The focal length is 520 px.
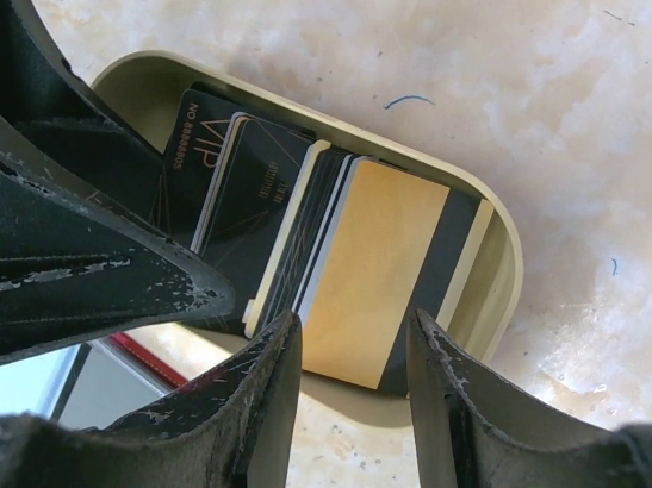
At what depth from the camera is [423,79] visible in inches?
8.41

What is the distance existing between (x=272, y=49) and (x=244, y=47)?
14 millimetres

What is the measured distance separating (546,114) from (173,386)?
0.710 ft

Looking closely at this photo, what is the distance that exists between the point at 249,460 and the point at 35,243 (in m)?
0.099

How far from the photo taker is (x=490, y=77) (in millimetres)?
204

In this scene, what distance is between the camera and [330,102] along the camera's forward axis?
22.8 cm

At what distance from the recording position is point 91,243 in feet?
0.483

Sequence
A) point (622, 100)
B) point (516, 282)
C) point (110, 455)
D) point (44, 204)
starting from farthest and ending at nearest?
point (622, 100)
point (516, 282)
point (44, 204)
point (110, 455)

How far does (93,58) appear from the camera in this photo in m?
0.269

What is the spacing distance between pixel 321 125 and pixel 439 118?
54 mm

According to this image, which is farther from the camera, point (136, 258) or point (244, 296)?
point (244, 296)

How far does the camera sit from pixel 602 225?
0.638 ft

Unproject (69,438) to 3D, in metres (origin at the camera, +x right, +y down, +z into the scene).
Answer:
(-0.018, 0.014, 0.038)

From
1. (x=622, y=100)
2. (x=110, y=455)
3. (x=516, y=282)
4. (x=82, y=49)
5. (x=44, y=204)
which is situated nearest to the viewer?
(x=110, y=455)

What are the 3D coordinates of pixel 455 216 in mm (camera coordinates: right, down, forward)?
(48, -10, 186)

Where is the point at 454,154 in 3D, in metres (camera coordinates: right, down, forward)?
(0.054, -0.037, 0.212)

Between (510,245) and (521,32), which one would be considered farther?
(521,32)

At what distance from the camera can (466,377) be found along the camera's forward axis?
9.2 cm

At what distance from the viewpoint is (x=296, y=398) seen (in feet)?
0.426

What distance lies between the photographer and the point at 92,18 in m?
0.267

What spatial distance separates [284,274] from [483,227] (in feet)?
0.254

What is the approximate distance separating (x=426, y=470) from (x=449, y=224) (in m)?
0.104
